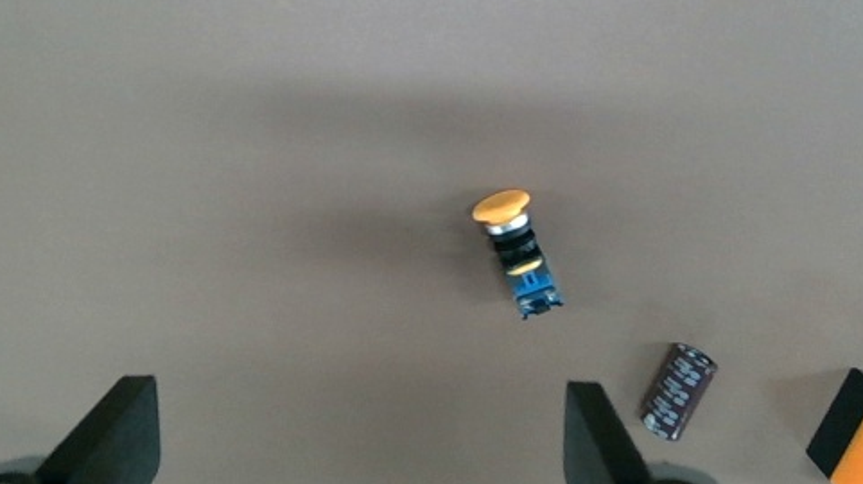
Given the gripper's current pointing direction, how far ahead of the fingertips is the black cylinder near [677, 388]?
29.4 centimeters

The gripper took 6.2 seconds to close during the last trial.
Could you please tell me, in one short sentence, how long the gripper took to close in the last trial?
The gripper took 6.2 seconds to close.

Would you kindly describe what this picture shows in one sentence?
A push-button-like part with a yellow-orange cap and a blue base lies on a plain greyish surface near a dark cylinder with pale markings, with a black and orange object at the right edge and dark gripper fingers at the bottom.

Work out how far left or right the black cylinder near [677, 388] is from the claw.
right by 19.4 centimeters

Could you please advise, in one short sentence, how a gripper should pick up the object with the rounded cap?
Grip it gently across the sides of its narrow body, without pressing on the cap.

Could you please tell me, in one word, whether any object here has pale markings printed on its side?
Yes

